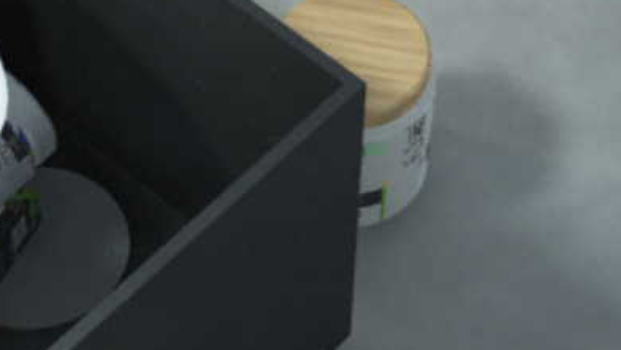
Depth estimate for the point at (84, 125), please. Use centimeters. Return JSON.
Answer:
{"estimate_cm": 119.6}
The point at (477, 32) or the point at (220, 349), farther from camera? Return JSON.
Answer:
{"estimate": "point at (477, 32)"}
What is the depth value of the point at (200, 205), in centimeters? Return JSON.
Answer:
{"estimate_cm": 115.4}
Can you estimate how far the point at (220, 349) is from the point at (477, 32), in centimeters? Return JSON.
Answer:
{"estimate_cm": 32.3}
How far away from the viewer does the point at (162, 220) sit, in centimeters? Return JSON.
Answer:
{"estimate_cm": 117.7}
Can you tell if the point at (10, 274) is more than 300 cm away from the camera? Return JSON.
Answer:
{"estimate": false}
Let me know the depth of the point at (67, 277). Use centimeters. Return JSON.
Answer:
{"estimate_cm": 115.1}
